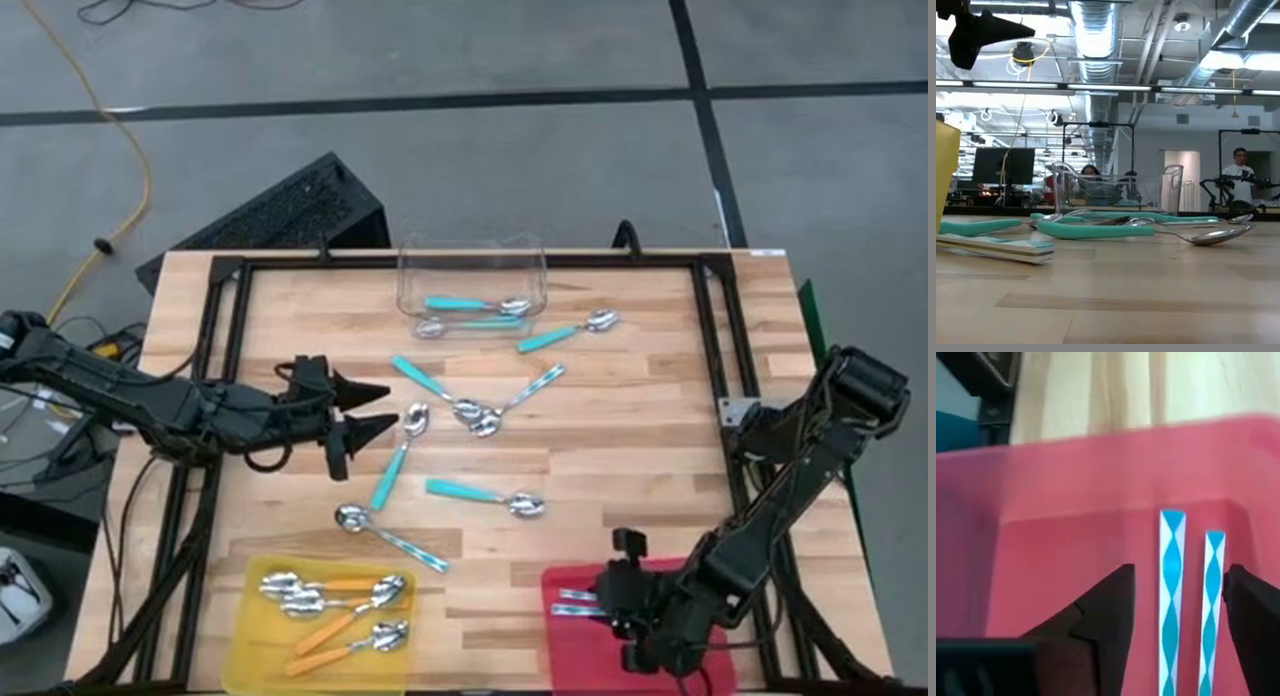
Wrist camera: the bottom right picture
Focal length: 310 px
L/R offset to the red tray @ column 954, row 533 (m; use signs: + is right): -0.117
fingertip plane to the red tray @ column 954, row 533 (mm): 59
